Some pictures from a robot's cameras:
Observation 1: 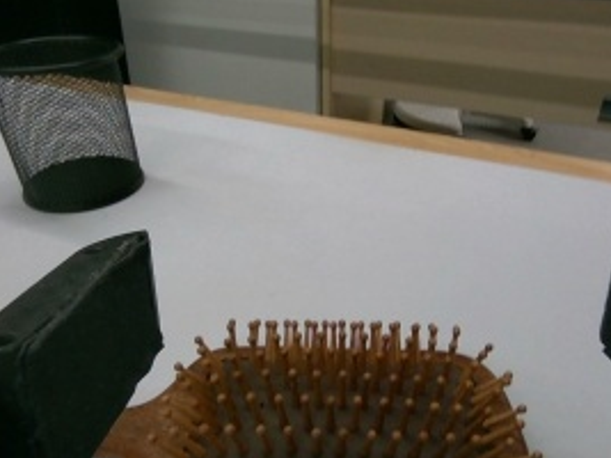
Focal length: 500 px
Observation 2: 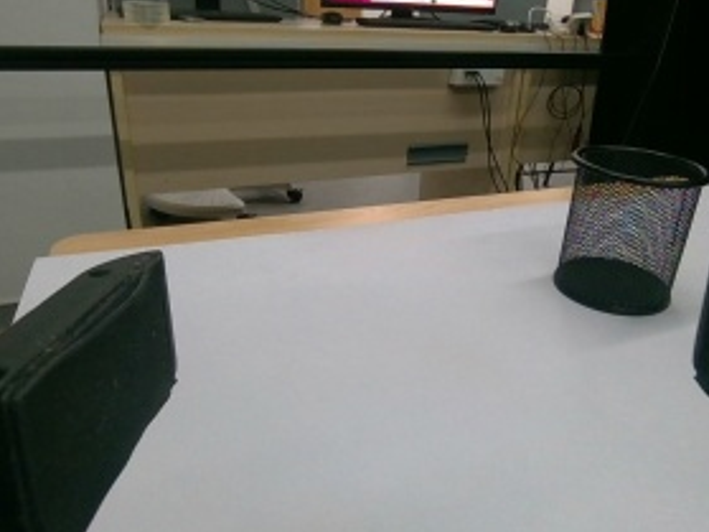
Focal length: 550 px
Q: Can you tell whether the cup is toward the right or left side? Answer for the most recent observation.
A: right
